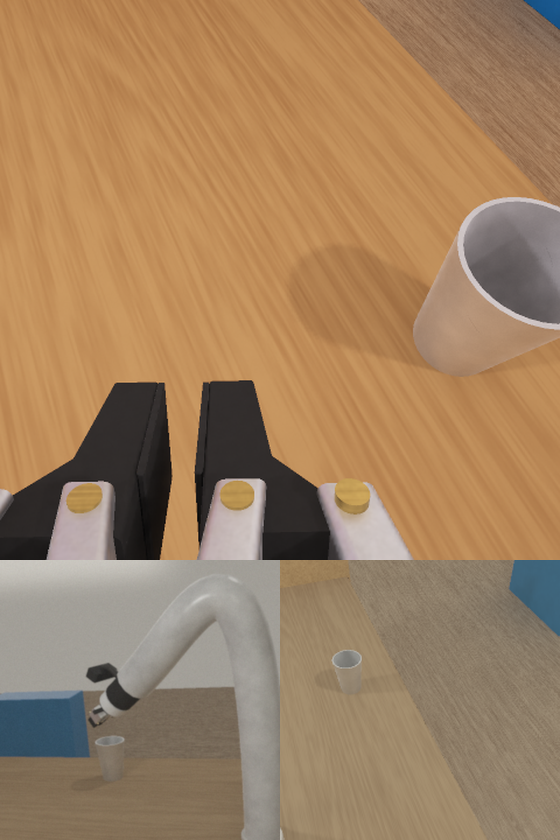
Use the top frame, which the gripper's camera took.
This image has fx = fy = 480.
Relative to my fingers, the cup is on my right.
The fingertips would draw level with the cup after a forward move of 0.20 meters.
